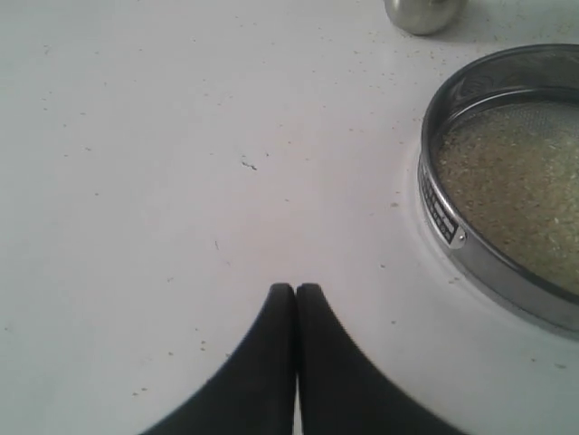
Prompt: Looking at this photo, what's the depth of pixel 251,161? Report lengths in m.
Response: ~0.327 metres

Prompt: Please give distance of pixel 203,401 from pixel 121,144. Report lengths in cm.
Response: ~31.0 centimetres

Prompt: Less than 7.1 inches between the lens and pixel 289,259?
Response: no

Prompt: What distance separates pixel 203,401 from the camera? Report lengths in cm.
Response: ~6.7 centimetres

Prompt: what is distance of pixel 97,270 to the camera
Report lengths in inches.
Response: ~10.9 inches

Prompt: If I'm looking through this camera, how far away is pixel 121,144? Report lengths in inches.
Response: ~13.6 inches

